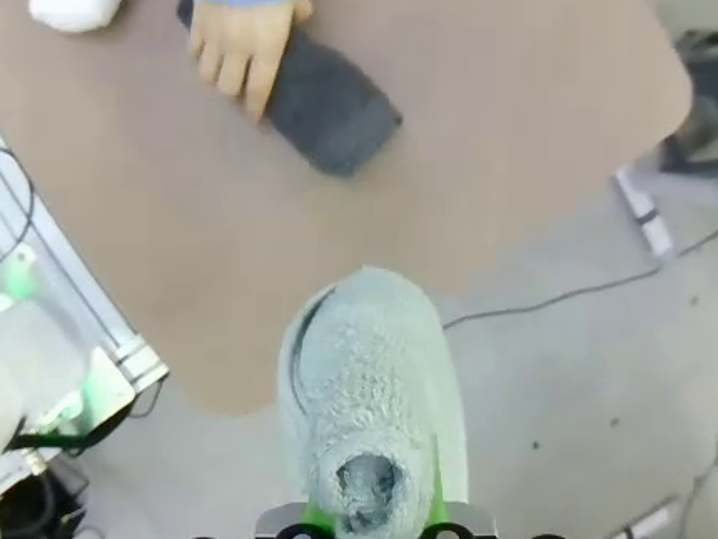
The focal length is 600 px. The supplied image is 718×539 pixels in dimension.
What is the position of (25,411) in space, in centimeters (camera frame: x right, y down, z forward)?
(-35.3, 14.5, 56.3)

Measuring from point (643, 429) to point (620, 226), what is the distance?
625 millimetres

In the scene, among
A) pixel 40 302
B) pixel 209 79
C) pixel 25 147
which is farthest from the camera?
pixel 40 302

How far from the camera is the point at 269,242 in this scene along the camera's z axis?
1.812ft

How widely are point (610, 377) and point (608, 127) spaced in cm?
123.3

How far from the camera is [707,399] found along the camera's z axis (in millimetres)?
1633

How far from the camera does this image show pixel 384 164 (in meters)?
0.544

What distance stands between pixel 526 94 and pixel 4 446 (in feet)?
1.992

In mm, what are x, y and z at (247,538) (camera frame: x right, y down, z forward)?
(-326, 777, 1625)

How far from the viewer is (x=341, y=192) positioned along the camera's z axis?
21.55 inches

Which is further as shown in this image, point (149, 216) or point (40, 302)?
point (40, 302)

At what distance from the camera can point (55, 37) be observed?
50.5 cm

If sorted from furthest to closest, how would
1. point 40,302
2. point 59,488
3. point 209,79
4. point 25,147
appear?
point 59,488 → point 40,302 → point 25,147 → point 209,79

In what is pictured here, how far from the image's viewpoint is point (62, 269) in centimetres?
68.9

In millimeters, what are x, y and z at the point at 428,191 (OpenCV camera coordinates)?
(63, -72, 550)

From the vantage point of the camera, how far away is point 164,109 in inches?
20.67

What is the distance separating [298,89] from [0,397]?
406 mm

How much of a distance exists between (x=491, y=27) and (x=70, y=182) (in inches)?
16.52

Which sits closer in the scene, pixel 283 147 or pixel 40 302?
pixel 283 147

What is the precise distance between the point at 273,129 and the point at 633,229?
1282 millimetres

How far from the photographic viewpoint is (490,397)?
5.206 feet

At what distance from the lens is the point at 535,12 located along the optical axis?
52.2 centimetres

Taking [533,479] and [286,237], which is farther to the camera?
[533,479]
